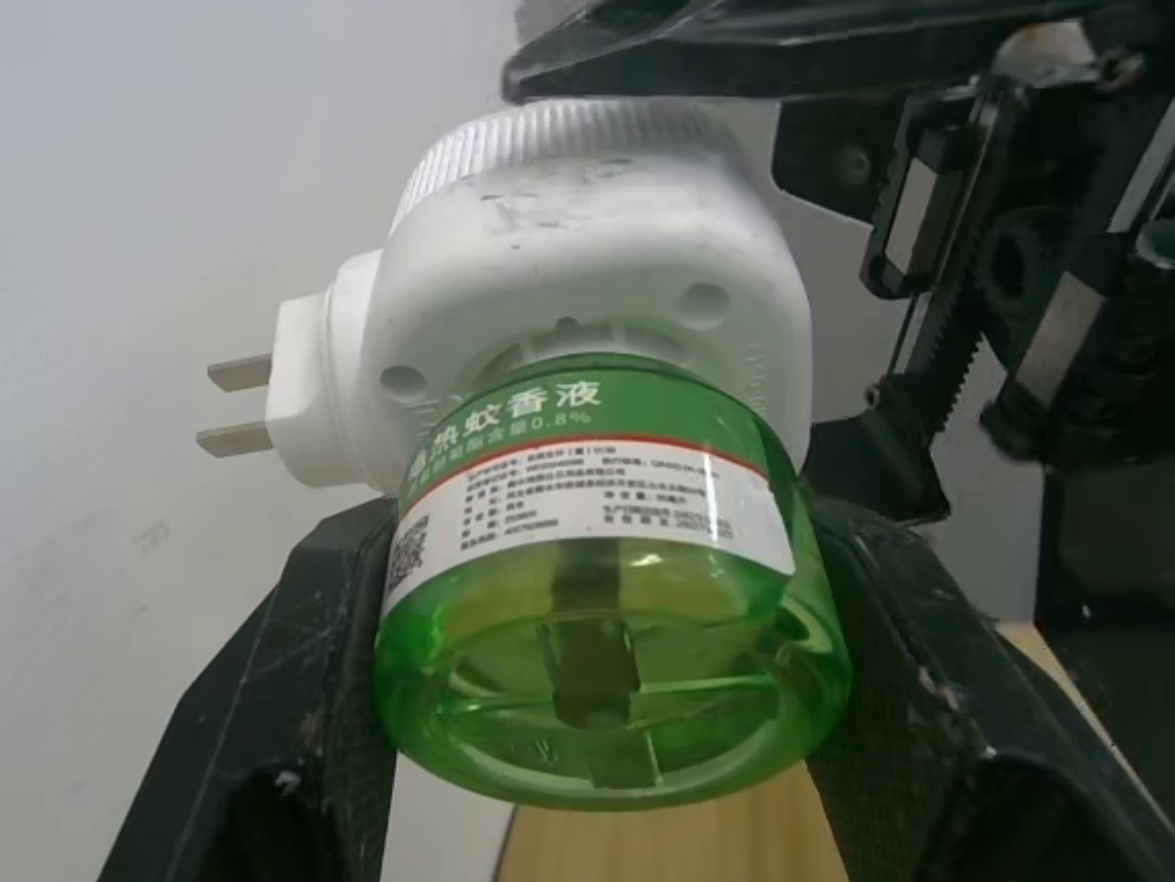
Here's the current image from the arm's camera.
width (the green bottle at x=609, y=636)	3.7 cm
